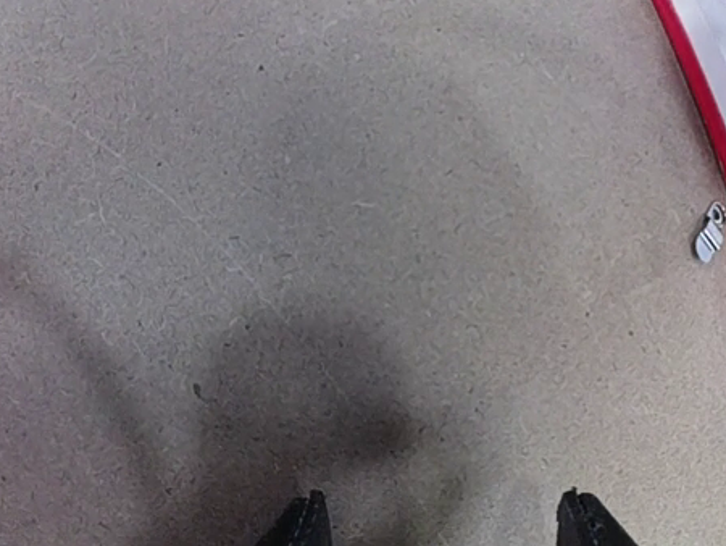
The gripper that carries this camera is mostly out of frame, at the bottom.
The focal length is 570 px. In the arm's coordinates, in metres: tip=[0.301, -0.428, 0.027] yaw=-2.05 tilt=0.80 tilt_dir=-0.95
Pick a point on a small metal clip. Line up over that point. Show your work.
Small metal clip: pixel (712, 238)
Spot straight below the gripper: (418, 510)
Offset right in the picture ≈ 0.092 m
Offset up in the picture ≈ 0.061 m
Picture right, in the arm's axes = (cos(yaw), sin(yaw)) = (cos(-2.05), sin(-2.05)) = (-0.461, -0.887)
Picture up, in the arm's axes = (-sin(yaw), cos(yaw)) = (0.887, -0.461)
Move = offset right · picture right + offset up · picture up = 0.092 · (-0.461, -0.887) + 0.061 · (0.887, -0.461) = (0.012, -0.110) m
Target = tip + move = (0.301, -0.428) + (0.012, -0.110) = (0.313, -0.538) m
Distance to move = √(0.012² + (-0.110)²) = 0.111 m
Lined up already (within 0.02 m)? 0.111 ≥ 0.02, so no
